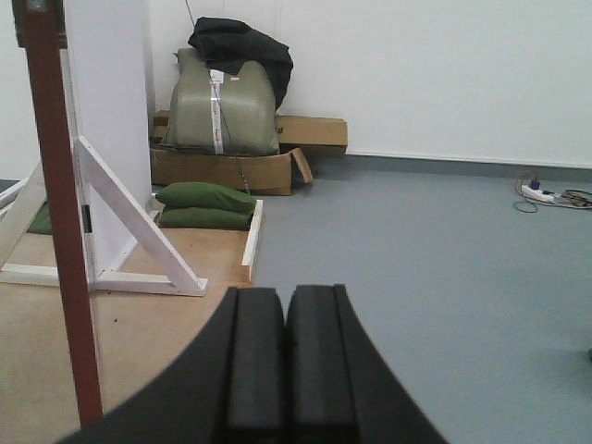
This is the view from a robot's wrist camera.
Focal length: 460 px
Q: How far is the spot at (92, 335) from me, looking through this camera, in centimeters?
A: 78 centimeters.
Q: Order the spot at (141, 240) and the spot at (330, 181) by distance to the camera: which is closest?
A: The spot at (141, 240).
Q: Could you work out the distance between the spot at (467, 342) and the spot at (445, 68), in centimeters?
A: 188 centimeters.
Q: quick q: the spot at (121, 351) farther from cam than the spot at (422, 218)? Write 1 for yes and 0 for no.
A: 0
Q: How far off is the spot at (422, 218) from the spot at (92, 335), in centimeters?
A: 197 centimeters.
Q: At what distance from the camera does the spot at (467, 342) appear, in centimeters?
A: 155 centimeters.
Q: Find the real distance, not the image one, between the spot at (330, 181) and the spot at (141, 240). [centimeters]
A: 155 centimeters.
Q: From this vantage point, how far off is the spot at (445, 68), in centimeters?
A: 286 centimeters.
